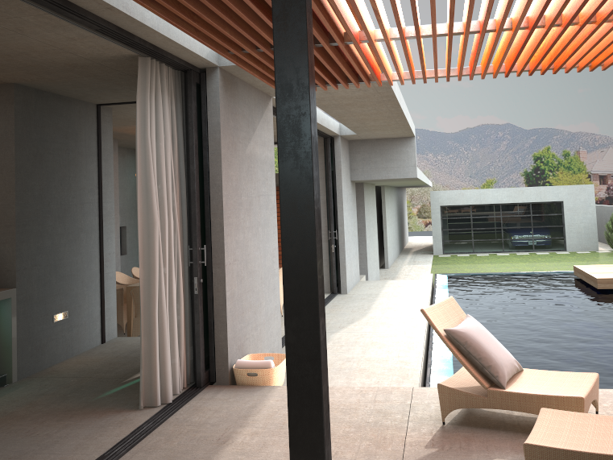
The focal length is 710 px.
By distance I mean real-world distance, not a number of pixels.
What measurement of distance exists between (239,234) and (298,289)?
4779 millimetres

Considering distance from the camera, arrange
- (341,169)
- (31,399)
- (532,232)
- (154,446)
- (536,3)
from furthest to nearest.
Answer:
1. (532,232)
2. (341,169)
3. (31,399)
4. (154,446)
5. (536,3)

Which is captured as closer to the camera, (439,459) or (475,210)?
(439,459)

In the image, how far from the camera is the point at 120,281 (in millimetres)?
12226

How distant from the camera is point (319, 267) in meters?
2.50

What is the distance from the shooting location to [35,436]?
545cm

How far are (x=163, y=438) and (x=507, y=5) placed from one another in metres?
3.80

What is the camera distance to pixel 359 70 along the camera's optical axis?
6.10 m

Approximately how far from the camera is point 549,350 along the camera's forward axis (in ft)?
29.6

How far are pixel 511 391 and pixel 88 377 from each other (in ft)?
13.6

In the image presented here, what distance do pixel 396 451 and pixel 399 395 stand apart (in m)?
1.31

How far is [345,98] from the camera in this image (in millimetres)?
9225

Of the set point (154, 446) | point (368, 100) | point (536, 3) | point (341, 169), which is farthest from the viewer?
point (341, 169)

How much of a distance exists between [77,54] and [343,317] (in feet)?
23.9

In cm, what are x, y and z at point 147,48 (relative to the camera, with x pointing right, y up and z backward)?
(-127, 144, -554)

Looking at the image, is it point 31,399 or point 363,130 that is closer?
point 31,399

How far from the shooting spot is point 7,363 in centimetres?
709

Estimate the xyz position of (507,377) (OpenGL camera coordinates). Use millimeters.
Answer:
(1451, -1051, -5315)

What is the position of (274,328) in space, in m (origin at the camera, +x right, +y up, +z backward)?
(-0.38, -1.14, -8.55)

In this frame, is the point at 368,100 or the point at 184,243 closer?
the point at 184,243

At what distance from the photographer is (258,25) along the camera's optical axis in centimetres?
442

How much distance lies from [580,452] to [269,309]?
15.7 ft

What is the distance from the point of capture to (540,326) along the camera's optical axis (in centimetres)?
1059
